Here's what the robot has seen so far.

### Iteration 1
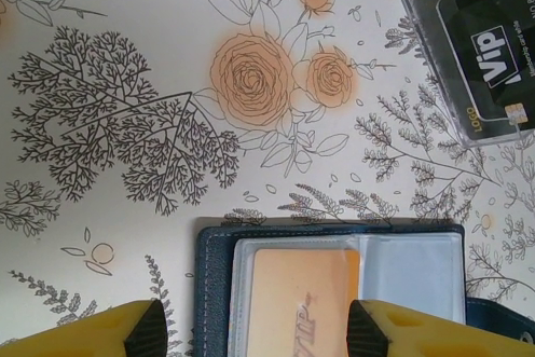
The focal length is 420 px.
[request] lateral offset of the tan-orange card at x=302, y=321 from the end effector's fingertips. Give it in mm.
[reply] Right: 20 mm
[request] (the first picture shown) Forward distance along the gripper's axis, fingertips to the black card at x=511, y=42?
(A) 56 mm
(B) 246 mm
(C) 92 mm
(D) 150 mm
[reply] D

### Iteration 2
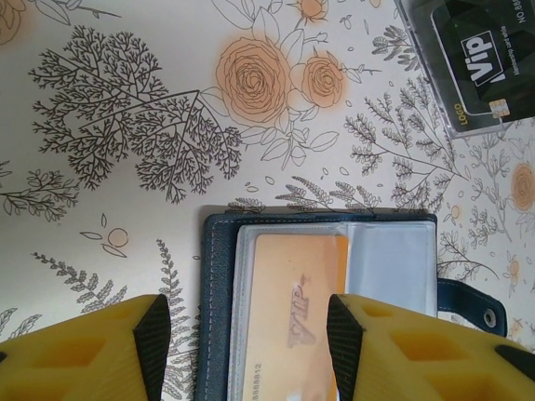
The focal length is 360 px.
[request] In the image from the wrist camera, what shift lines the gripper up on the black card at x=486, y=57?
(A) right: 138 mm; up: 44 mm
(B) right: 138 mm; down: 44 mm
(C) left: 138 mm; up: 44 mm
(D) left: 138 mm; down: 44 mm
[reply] A

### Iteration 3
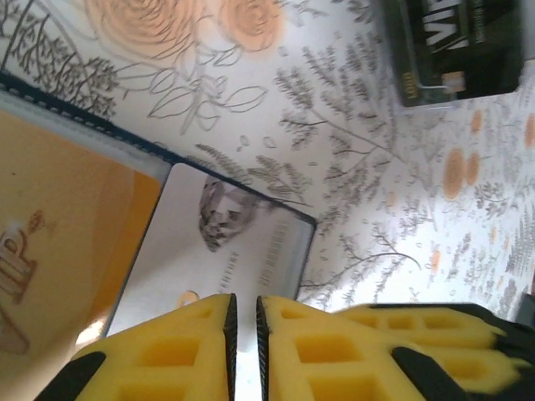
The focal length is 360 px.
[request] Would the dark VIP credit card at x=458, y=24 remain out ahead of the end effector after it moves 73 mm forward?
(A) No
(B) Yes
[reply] B
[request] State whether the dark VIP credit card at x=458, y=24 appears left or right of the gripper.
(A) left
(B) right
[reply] B
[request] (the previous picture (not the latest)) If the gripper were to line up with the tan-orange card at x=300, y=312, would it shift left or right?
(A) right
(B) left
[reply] A
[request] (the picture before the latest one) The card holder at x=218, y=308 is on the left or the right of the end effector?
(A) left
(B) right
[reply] A
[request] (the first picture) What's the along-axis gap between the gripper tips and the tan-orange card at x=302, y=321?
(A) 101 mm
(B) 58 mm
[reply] B
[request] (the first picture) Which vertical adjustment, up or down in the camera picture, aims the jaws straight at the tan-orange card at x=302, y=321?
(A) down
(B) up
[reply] A
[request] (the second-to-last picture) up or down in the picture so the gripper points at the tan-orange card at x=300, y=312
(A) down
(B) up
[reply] A
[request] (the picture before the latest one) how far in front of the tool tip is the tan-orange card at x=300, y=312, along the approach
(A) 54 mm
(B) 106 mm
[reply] A
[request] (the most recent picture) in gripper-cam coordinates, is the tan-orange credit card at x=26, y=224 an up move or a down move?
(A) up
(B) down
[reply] A
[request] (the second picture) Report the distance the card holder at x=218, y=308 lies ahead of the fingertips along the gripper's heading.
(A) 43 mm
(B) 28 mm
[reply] A
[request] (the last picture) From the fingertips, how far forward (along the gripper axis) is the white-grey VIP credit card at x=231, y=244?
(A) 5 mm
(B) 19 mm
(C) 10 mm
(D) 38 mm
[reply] D
